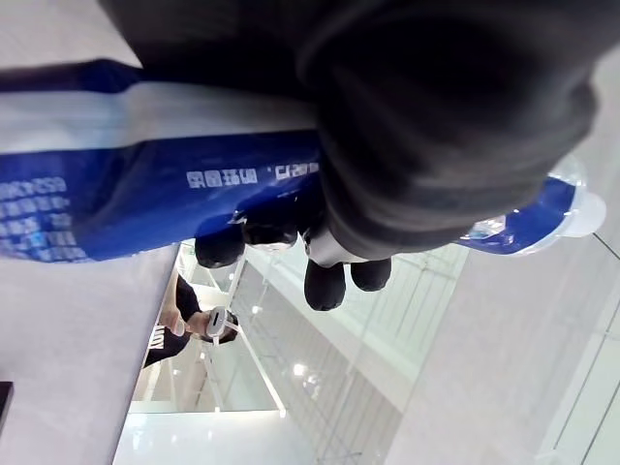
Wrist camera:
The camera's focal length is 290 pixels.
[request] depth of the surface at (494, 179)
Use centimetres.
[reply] Around 5.8cm
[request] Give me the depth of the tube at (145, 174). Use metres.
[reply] Around 0.073m
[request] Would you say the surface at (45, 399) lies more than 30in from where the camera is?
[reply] Nope
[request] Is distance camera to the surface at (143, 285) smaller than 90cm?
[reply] Yep
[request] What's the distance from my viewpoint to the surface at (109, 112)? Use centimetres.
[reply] Around 7.1cm
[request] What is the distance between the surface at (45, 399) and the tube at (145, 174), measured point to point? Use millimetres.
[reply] Around 415mm
